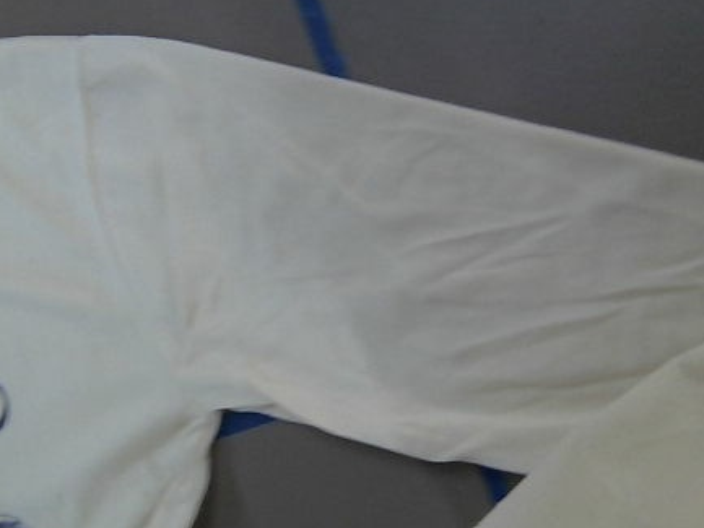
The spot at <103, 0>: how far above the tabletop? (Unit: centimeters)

0.0 cm

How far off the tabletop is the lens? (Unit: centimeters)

29.0 cm

